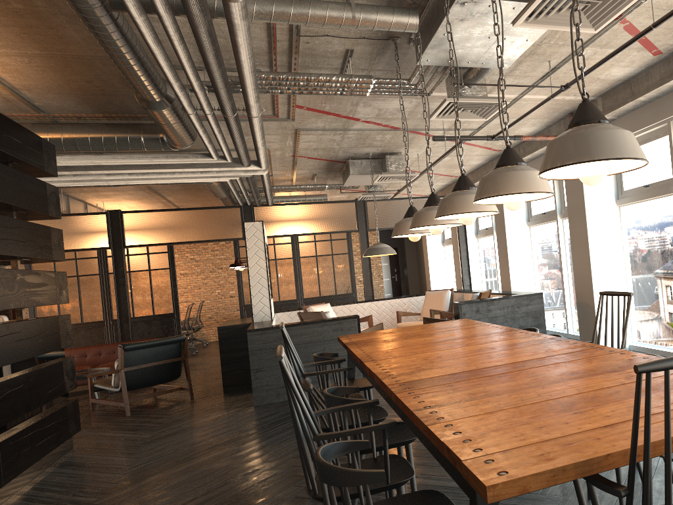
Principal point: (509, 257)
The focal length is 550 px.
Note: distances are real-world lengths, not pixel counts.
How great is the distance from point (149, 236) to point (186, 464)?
647 centimetres

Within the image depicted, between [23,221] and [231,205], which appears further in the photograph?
[231,205]

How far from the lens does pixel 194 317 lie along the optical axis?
13.5 metres

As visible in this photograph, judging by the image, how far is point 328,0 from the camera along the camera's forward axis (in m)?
3.58

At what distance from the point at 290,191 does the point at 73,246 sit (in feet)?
11.1

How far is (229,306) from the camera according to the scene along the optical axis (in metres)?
13.8

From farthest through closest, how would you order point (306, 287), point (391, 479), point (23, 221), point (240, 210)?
point (306, 287) > point (240, 210) > point (23, 221) > point (391, 479)

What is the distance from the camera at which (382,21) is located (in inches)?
135

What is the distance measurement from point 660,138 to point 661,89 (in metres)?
0.78

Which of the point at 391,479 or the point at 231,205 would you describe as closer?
the point at 391,479

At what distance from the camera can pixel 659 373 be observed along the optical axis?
2143 mm

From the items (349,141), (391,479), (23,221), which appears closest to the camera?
(391,479)

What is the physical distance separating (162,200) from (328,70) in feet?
25.4

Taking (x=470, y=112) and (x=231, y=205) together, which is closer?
(x=470, y=112)

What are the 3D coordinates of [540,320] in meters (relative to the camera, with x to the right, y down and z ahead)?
(0.41, 0.82, 7.19)

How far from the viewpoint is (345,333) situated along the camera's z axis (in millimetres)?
6246

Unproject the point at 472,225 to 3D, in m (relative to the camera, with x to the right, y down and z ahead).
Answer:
(-0.84, -0.73, 12.14)

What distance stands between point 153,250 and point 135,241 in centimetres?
105

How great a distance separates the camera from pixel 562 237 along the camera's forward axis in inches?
334

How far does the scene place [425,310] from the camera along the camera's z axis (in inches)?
370

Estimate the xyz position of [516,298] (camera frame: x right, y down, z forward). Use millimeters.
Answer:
(84, 528, 7070)

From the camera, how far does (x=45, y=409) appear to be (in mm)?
4438

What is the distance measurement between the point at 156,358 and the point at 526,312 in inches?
174
